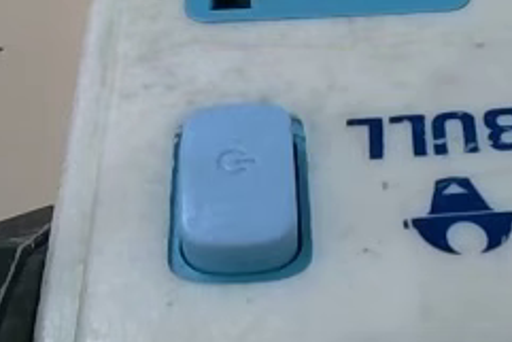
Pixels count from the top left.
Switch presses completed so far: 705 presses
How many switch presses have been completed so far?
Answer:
705 presses
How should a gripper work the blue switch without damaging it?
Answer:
Press gently on its raised end with a closed fingertip until it tips over.
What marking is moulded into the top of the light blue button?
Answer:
It has a power symbol, a broken circle with a short line.
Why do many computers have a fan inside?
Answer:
The fan moves air to carry heat away from parts such as the processor.
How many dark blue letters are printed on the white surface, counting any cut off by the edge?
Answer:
There are four letters.
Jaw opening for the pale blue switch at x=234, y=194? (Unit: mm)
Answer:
11 mm, roughly.
